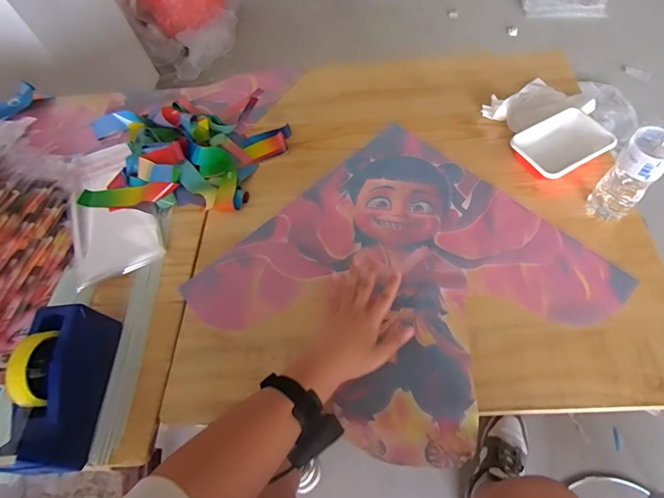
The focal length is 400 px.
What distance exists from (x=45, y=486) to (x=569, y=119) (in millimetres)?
1171

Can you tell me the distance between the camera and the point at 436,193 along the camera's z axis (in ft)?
2.435

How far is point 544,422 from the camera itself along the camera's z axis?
3.496ft

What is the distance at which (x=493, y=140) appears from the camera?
77.6 centimetres

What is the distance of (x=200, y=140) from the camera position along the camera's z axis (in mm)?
869

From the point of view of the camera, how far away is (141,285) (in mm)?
779

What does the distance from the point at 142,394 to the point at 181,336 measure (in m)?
0.100

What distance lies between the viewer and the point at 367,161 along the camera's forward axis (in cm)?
79.4

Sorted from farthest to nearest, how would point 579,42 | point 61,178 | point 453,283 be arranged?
point 579,42
point 61,178
point 453,283

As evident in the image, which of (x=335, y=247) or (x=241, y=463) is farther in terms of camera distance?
(x=335, y=247)

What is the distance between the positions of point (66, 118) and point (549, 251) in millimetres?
1229

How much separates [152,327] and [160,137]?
43.4 centimetres

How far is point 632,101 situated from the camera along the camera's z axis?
1.458 metres

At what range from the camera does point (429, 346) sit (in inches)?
23.94

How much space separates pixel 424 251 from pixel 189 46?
2173 mm

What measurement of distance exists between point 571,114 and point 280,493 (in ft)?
2.702

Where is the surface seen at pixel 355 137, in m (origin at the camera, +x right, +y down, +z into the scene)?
(0.053, -0.240, 0.833)

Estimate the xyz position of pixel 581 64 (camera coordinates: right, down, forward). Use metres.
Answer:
(1.077, -0.795, 1.574)

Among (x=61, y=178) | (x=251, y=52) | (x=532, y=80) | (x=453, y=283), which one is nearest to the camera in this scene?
(x=453, y=283)

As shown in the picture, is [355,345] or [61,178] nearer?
[355,345]

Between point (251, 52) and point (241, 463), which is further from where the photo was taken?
point (251, 52)

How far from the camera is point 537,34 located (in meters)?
1.726

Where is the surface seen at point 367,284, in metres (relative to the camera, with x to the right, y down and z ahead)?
(0.058, 0.055, 0.633)
